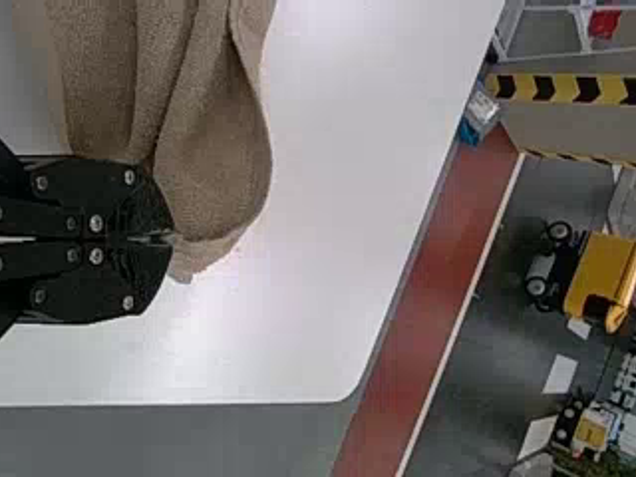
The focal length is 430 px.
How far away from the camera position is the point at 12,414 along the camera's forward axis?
1.03 metres

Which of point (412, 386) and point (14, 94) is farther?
point (412, 386)

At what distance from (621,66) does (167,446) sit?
2349 mm

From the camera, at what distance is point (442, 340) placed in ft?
9.26

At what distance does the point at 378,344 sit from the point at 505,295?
1845mm

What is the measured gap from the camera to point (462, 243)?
2.62 m

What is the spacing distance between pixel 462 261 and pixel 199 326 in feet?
8.41

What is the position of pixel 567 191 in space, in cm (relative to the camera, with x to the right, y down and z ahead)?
(236.4, -44.4, 407.4)

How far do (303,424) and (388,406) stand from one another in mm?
771

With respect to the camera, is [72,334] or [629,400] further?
[629,400]

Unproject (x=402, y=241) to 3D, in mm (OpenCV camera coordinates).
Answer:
(106, 4, 546)

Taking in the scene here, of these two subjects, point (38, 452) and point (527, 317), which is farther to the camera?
point (527, 317)

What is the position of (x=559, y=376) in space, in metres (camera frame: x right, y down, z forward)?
(3.595, 2.059, 6.403)

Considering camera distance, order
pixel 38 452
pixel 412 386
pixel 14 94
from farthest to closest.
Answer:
pixel 412 386, pixel 38 452, pixel 14 94

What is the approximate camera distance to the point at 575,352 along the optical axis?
273.30 inches

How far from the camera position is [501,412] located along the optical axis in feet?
14.66

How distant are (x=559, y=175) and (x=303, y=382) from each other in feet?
13.08

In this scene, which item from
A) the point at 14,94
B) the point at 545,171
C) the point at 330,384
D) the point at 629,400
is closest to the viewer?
the point at 14,94

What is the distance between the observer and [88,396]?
30.6 cm

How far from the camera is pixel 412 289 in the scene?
2323mm

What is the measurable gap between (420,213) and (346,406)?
70.85 inches

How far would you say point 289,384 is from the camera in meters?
0.46

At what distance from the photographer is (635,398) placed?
12255 millimetres
